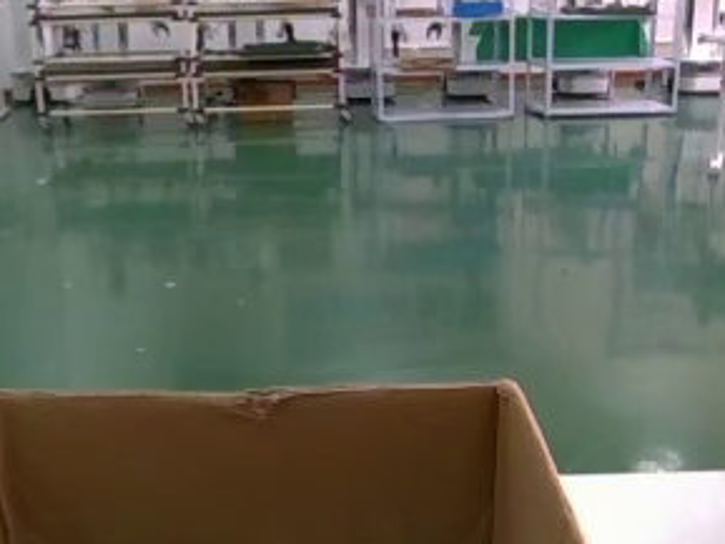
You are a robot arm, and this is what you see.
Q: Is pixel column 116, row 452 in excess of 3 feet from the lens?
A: no
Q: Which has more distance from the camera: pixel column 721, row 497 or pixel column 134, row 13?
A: pixel column 134, row 13
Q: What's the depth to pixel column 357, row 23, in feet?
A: 21.6 feet
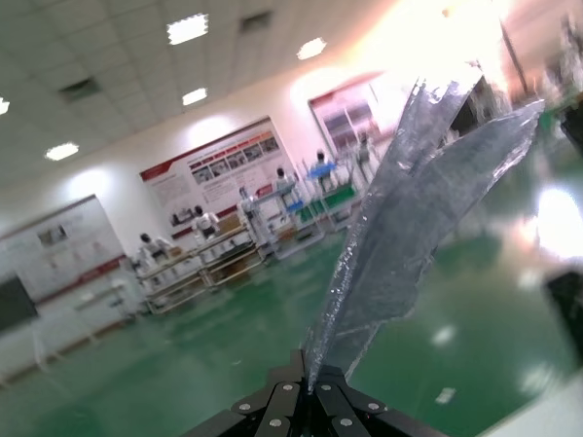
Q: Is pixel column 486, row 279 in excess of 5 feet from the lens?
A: yes
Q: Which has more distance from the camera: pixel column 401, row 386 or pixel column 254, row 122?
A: pixel column 254, row 122
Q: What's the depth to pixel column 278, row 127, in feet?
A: 26.9 feet
